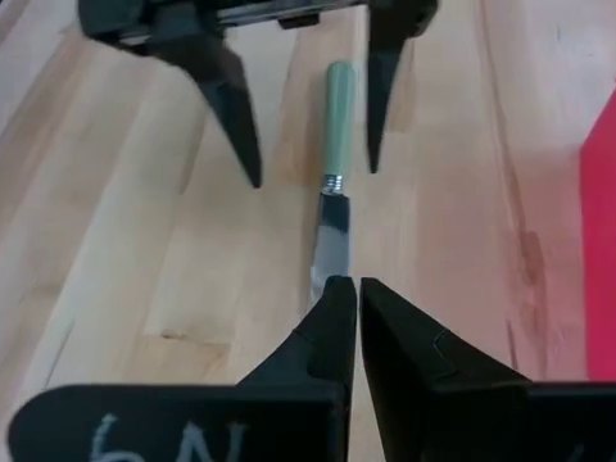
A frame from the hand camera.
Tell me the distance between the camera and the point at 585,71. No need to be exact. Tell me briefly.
285 mm from the camera.
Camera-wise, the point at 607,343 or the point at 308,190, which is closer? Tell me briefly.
Should be the point at 607,343.
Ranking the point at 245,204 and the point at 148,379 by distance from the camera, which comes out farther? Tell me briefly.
Farther: the point at 245,204
